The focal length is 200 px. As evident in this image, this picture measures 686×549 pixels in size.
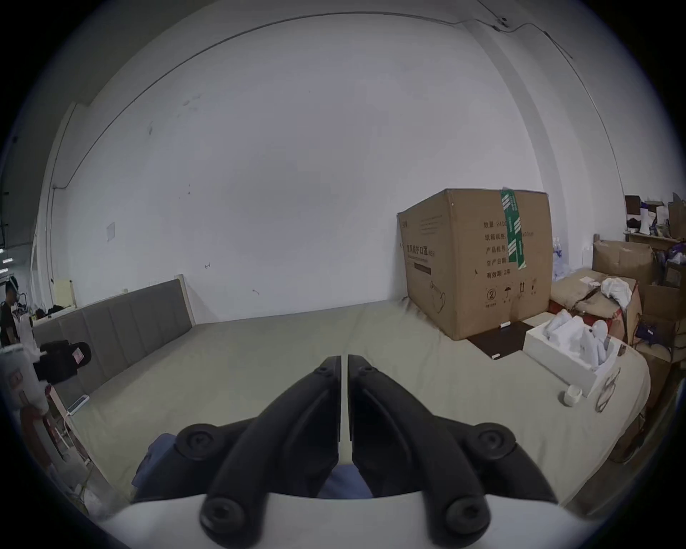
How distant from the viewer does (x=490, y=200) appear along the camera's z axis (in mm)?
524

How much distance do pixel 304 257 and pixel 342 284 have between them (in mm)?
278

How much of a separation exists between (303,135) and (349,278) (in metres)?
0.94

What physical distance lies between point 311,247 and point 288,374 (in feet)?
2.47

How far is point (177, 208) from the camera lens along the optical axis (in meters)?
1.11

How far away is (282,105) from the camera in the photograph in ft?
3.32

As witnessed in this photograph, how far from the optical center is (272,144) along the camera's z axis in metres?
1.06

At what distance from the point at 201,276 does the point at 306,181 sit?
94.4 centimetres

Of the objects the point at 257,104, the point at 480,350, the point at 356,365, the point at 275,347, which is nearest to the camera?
the point at 356,365

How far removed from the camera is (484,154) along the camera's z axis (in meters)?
1.04

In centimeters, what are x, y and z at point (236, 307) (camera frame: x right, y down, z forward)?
(-70.4, 21.4, 121.5)

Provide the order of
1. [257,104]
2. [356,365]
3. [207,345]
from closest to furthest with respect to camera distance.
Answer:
[356,365] → [207,345] → [257,104]

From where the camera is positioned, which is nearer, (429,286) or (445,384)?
(445,384)

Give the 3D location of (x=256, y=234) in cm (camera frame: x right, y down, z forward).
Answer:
(-52.3, -24.6, 114.7)

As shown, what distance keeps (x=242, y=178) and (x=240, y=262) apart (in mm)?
537

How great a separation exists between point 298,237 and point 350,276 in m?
0.38

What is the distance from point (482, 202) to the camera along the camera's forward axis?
52.7cm

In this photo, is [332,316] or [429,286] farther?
[332,316]

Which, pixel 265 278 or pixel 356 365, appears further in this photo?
pixel 265 278

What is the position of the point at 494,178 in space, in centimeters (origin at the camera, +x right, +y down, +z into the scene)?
(107.2, -67.9, 107.0)

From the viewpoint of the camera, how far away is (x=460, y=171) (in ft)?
3.51

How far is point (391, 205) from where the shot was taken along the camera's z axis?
112.4 cm

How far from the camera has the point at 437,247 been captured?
679 mm
